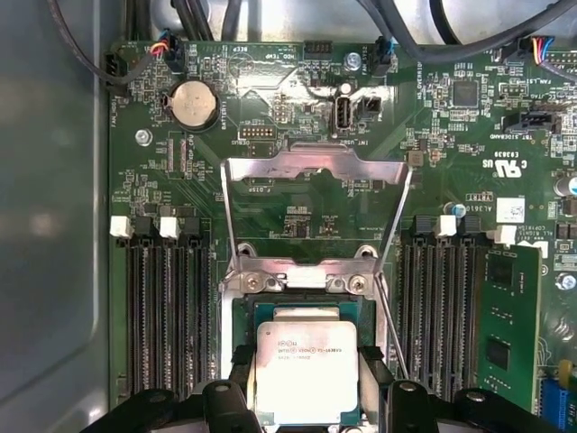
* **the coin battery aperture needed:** 0.8 in
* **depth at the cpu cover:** 6.4 in
